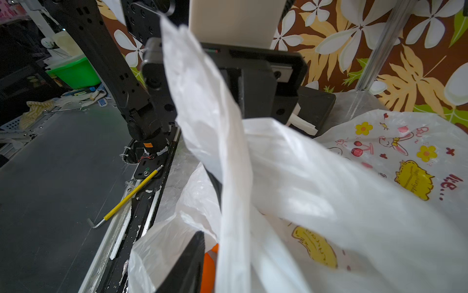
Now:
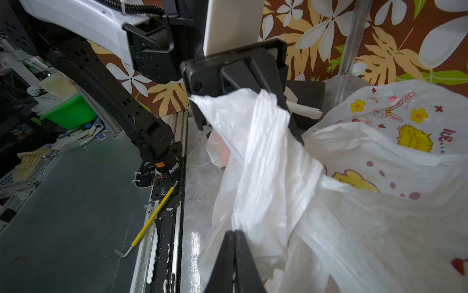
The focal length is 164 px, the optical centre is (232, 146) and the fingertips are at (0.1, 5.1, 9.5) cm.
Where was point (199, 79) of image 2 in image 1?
[159, 73]
